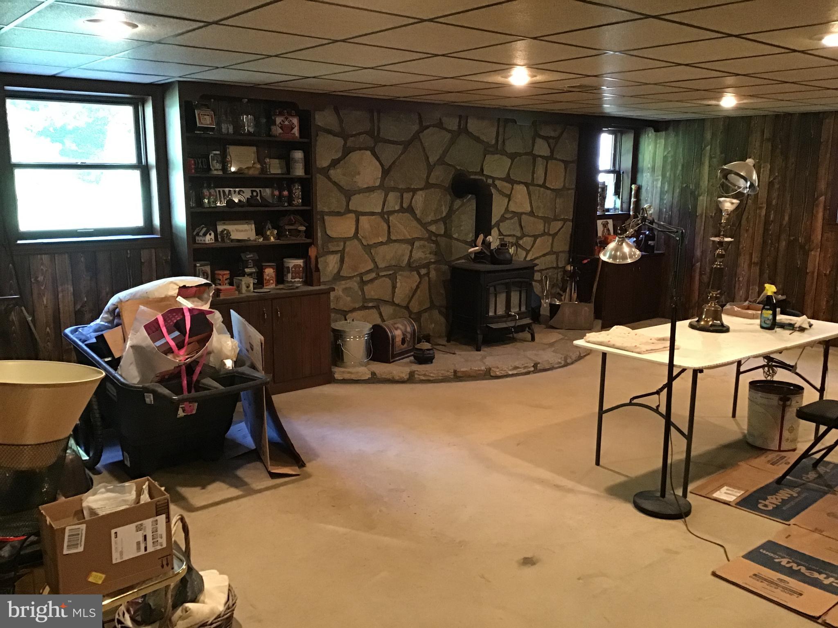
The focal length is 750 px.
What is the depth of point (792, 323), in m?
4.479
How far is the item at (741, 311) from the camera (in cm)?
491.9
